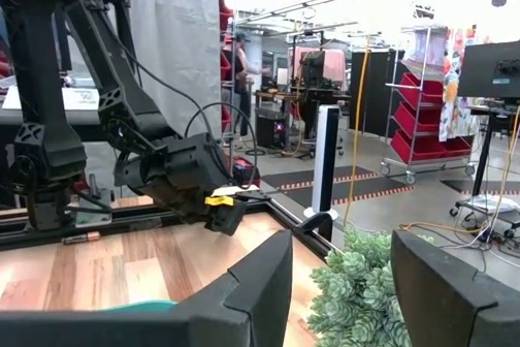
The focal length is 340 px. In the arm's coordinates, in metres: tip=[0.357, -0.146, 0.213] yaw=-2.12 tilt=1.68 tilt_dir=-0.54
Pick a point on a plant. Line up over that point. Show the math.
Plant: pixel (357, 319)
Spot straight below the gripper: below the picture
Gap right in the picture ≈ 0.034 m
Gap up in the picture ≈ 0.126 m
Picture right, in the arm's axes = (cos(yaw), sin(yaw)) = (cos(-2.12), sin(-2.12)) = (-0.522, -0.853)
Picture up, in the arm's axes = (-sin(yaw), cos(yaw)) = (0.853, -0.522)
Move = gap right × picture right + gap up × picture up = 0.034 × (-0.522, -0.853) + 0.126 × (0.853, -0.522) = (0.090, -0.095) m
Goal = tip + move = (0.357, -0.146) + (0.090, -0.095) = (0.447, -0.241) m
Distance to move = √(0.090² + (-0.095)²) = 0.131 m
Lined up before moving (within 0.02 m)? 0.131 ≥ 0.02, so no
